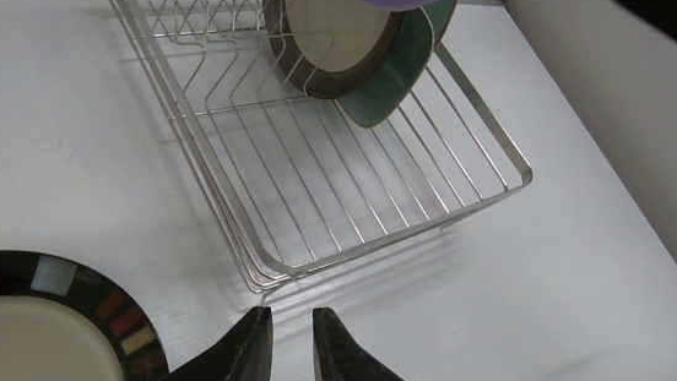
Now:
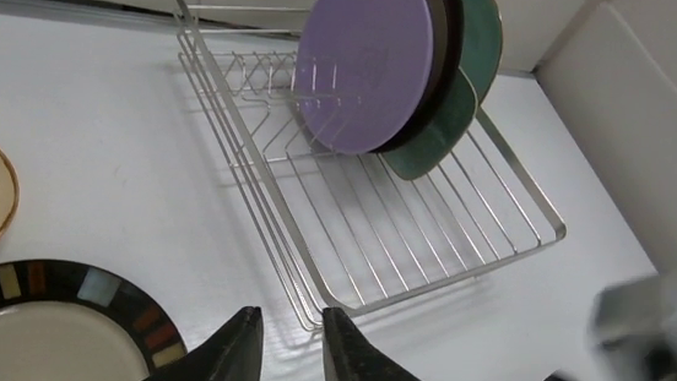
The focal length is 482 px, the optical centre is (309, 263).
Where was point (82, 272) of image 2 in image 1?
[33, 262]
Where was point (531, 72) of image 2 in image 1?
out of view
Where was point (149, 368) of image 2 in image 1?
[118, 355]
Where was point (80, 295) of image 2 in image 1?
[33, 287]
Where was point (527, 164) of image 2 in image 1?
[496, 99]
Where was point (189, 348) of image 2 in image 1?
[159, 332]
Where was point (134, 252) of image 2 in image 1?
[87, 233]
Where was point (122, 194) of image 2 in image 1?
[66, 171]
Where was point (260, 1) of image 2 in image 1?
out of view
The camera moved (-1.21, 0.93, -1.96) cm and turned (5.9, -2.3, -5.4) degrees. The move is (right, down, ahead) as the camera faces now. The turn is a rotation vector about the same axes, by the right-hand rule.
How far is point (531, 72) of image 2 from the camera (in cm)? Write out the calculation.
Match in image 1: out of view, so can't triangulate
Depth ≈ 93.9 cm
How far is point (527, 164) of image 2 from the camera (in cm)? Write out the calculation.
Match in image 1: (496, 99)
Lens distortion: small
Without the rotation = (496, 99) rotated by (-5.9, 2.3, 5.4) degrees = (525, 169)
Parallax in y = 169 - 164 = 5 px, too small to triangulate
Depth ≈ 73.0 cm
